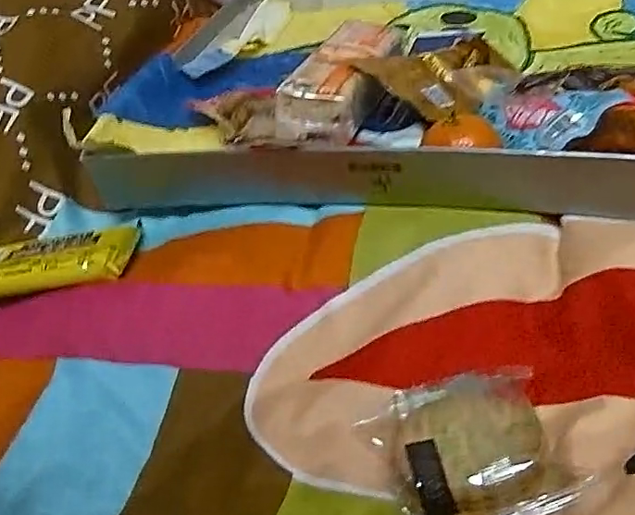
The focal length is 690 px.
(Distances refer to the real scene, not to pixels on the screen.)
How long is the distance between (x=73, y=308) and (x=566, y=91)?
24.6cm

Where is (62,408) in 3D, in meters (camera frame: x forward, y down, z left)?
(0.269, 0.059, 0.108)

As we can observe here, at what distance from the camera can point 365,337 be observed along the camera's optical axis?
0.890ft

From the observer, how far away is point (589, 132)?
0.261 metres

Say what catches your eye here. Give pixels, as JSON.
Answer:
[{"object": "clear-wrapped cookie", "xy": [467, 455]}]

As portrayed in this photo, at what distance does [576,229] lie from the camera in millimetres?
267

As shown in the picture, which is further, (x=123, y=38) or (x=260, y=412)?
(x=123, y=38)

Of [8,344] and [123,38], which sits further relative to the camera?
[123,38]

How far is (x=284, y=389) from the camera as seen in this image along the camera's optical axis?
0.267 m

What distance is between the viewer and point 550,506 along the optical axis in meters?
0.186

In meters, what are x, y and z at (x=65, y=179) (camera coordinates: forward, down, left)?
(0.390, -0.050, 0.150)

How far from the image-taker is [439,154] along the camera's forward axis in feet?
0.883

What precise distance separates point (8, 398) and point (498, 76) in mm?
272

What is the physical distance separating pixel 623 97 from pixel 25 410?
283 millimetres

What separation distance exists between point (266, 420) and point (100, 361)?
3.16 inches

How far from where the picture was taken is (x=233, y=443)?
0.250 metres

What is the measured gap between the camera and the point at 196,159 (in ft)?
1.046
